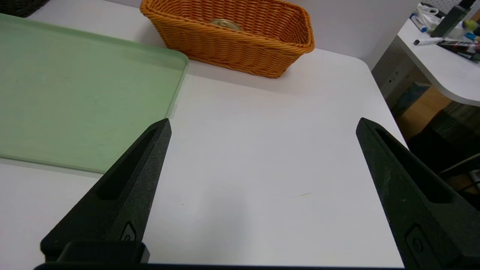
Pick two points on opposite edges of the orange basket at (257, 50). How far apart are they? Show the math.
True size ≈ 25.8 cm
Edge pixels: (162, 39), (313, 39)
Size in the image = 313 - 162 = 151 px
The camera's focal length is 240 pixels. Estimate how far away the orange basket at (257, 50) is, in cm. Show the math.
Depth = focal length · true size / size in the image = 240 · 25.8 / 151 = 41.0 cm
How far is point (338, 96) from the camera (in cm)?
47.3
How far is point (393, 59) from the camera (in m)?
0.915
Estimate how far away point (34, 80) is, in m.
0.348
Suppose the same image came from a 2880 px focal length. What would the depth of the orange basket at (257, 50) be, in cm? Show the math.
Depth = focal length · true size / size in the image = 2880 · 25.8 / 151 = 492.1 cm
